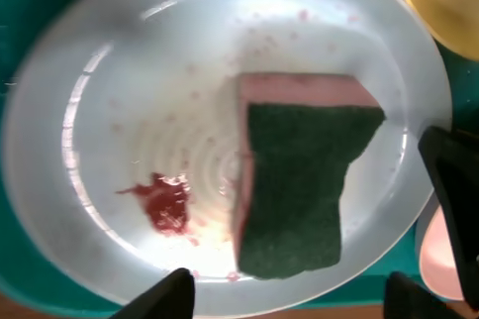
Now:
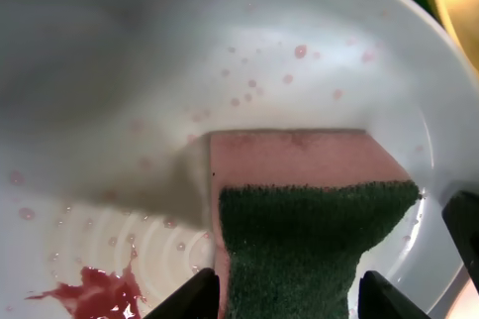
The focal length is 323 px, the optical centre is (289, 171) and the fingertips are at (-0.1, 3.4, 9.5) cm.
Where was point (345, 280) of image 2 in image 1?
[336, 185]
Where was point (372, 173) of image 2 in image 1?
[352, 101]
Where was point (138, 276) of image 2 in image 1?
[188, 182]
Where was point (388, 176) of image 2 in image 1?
[363, 103]
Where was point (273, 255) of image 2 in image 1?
[281, 153]
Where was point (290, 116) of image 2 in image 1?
[296, 63]
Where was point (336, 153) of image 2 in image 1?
[328, 87]
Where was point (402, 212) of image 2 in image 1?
[373, 128]
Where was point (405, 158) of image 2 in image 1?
[387, 99]
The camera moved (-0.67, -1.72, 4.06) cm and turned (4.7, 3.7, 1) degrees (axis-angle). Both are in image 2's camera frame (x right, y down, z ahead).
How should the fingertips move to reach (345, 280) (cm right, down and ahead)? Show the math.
Match in image 1: (336, 185)
Lens distortion: small
Without the rotation = (336, 185) rotated by (-4.7, -3.7, -1) degrees = (316, 211)
Disparity in y = 211 - 280 = -69 px
Pixels from centre = 211 - 171 = 40 px
Depth = (focal length × move down - pixels from centre × move ahead) / disparity = (323 × (-1.72) - 40 × 4.06) / (-69) = (-555.56 - 162.4) / (-69) = -717.96 / (-69) = 10.4 cm
Right of the camera = (x - centre x) × depth / focal length = (345 - 289) × 10.4 / 323 = 1.8 cm
Down from the camera = (y - centre y) × depth / focal length = (280 - 171) × 10.4 / 323 = 3.5 cm
Offset = (right, down, depth) - fingertips = (1.8, 3.5, 10.4) - (-0.1, 3.4, 9.5) = (1.9, 0.1, 0.9) cm
Would closing now pinch that exact spot? maybe
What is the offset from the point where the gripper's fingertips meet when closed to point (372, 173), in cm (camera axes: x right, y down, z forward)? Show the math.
Match in image 1: (352, 101)
Lens distortion: small
Without the rotation = (352, 101) rotated by (-4.7, -3.7, -1) degrees = (329, 128)
Disparity in y = 128 - 173 = -45 px
Pixels from centre = 128 - 171 = -43 px
Depth = (focal length × move down - pixels from centre × move ahead) / disparity = (323 × (-1.72) - (-43) × 4.06) / (-45) = (-555.56 - (-174.58)) / (-45) = -380.98 / (-45) = 8.5 cm
Right of the camera = (x - centre x) × depth / focal length = (372 - 289) × 8.5 / 323 = 2.2 cm
Down from the camera = (y - centre y) × depth / focal length = (173 - 171) × 8.5 / 323 = 0.1 cm
Offset = (right, down, depth) - fingertips = (2.2, 0.1, 8.5) - (-0.1, 3.4, 9.5) = (2.3, -3.3, -1.0) cm
Would closing now pinch that exact spot? no
